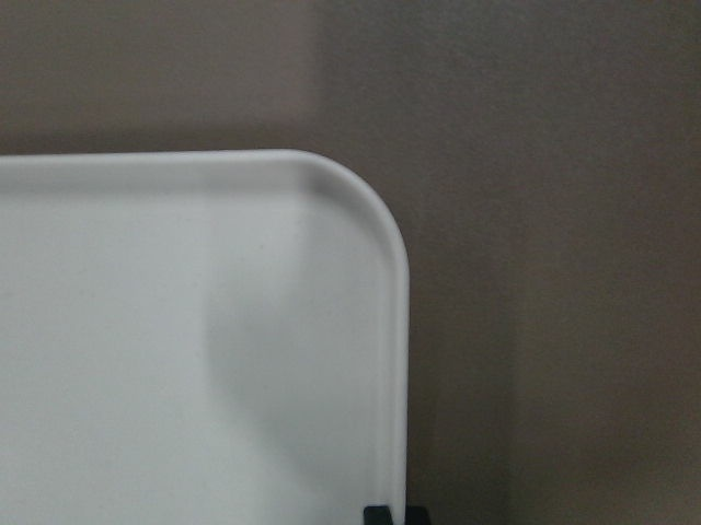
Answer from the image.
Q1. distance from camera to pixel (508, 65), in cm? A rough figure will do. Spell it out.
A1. fourteen centimetres

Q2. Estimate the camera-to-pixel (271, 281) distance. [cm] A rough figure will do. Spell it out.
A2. fifteen centimetres

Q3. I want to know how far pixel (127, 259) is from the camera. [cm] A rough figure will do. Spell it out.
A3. sixteen centimetres

